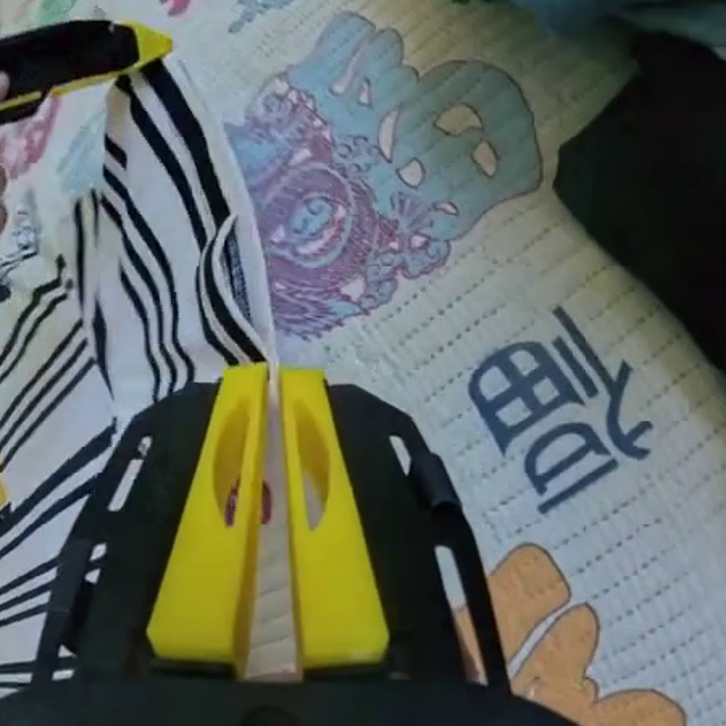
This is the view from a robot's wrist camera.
> Camera-to-shirt near (147,241) range? Report lengths in cm. A rough figure will do.
24 cm
> Compute the depth difference, the surface at (13,378) minus the surface at (589,339). Report lengths in cm. A rough figure will do.
15 cm
> Tell me the distance from the viewpoint to the surface at (549,60). Report lengths in cm. A rough figure will do.
17 cm
> Distance of the surface at (609,478) from the lens? Report lengths in cm. A rough figure will do.
15 cm
> What's the z-distance of the surface at (34,123) from the camera? Report lengths in cm. A rough figure will do.
34 cm
> What depth would a depth sensor at the camera report for the surface at (368,155)? Report lengths in cm. A rough figure will do.
20 cm
> What depth would a depth sensor at the camera report for the surface at (675,418)? Report lengths in cm. A rough figure will do.
15 cm
> From the shirt near (147,241), how far is the surface at (34,123)? Report lengths in cm. A rough figure will do.
28 cm
